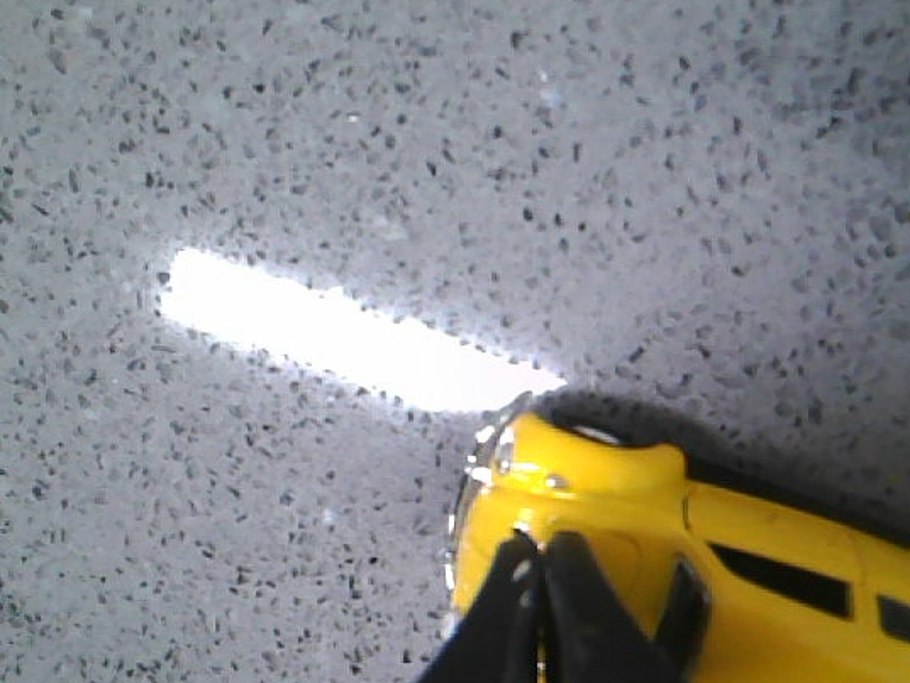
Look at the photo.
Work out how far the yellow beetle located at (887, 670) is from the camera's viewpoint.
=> 11.7 cm.
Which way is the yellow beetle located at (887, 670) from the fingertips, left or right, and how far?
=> Right by 4.7 cm.
